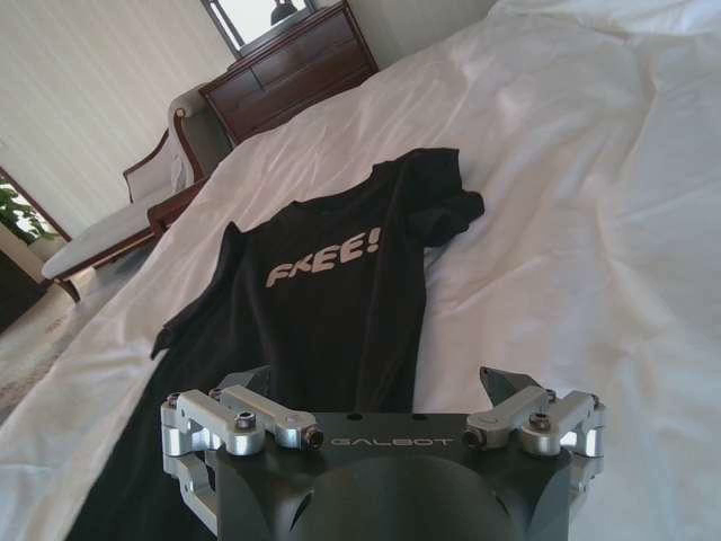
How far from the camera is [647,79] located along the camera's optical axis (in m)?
0.559

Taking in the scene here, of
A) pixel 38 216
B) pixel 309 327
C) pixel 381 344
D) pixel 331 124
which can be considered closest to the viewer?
pixel 381 344

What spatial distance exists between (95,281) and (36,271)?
1.164 meters

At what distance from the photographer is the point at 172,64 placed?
334.7 centimetres

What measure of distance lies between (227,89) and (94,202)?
6.210 feet

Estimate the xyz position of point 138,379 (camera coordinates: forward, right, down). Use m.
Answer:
(0.610, -0.302, 0.146)

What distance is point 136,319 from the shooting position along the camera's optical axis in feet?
2.452

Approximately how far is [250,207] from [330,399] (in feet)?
2.220

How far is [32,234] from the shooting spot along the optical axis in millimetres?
4598

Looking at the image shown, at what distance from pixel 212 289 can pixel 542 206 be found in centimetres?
45.8

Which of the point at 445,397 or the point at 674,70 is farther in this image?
the point at 674,70

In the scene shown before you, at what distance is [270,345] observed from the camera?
1.569 ft

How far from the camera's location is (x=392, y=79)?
4.190 ft

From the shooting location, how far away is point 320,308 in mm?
503

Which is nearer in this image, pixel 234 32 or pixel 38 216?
pixel 234 32

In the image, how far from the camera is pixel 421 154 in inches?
24.77

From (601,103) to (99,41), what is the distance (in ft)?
12.508

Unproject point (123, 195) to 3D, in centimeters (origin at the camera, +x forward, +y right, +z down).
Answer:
(393.8, -208.3, -70.7)

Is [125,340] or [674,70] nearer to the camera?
[674,70]

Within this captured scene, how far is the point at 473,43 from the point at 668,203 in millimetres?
894

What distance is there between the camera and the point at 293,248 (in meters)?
0.658

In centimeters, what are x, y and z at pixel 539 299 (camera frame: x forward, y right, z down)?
(36.7, 15.3, 2.1)

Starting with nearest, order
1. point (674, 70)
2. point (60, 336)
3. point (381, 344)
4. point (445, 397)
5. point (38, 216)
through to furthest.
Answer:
point (445, 397) → point (381, 344) → point (674, 70) → point (60, 336) → point (38, 216)
